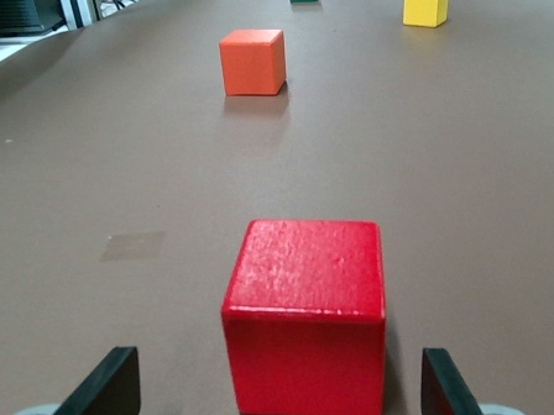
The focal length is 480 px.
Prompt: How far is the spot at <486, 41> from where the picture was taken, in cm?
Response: Depth: 56.5 cm.

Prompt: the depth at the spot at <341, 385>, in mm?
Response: Estimated at 156 mm.

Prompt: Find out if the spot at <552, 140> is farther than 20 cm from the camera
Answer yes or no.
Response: Yes.

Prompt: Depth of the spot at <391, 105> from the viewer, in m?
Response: The camera is 0.403 m from the spot at <391, 105>.

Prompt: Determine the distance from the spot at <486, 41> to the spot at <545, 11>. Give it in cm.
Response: Somewhere around 22.6 cm.

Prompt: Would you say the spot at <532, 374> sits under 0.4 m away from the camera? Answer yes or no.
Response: Yes.

